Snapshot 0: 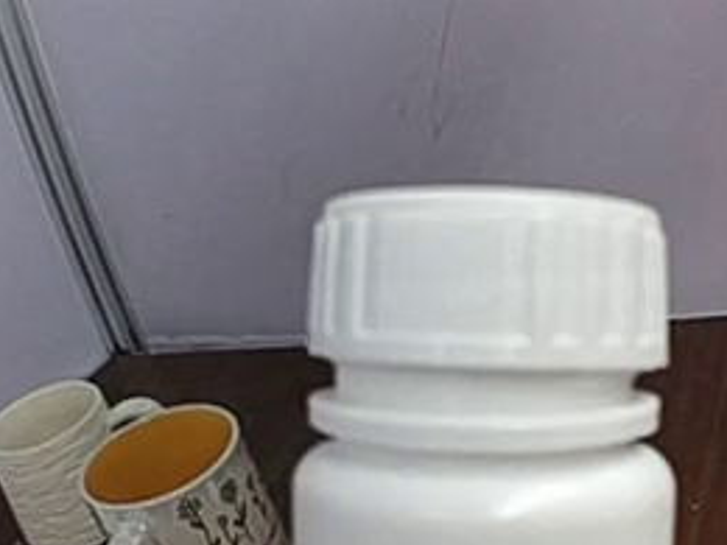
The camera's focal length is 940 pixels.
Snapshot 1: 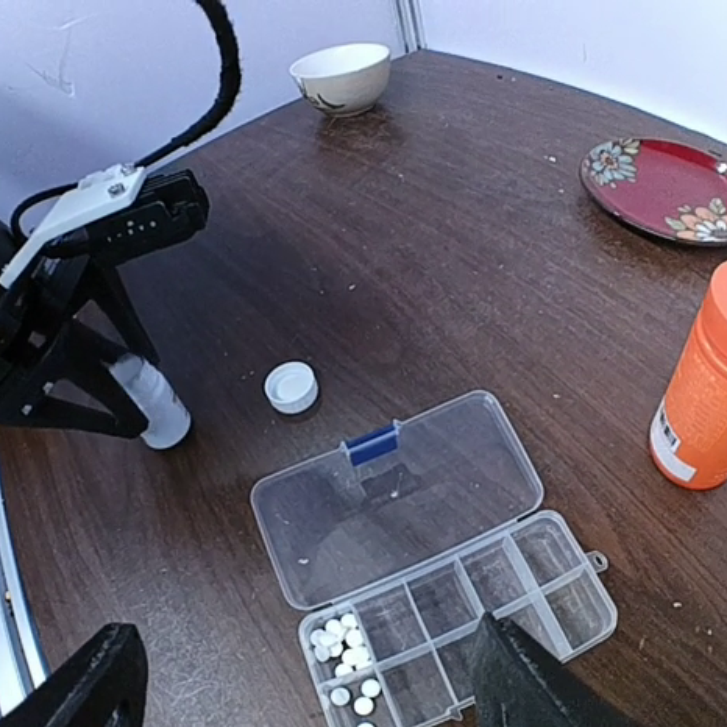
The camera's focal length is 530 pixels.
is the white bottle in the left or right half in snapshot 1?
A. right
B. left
B
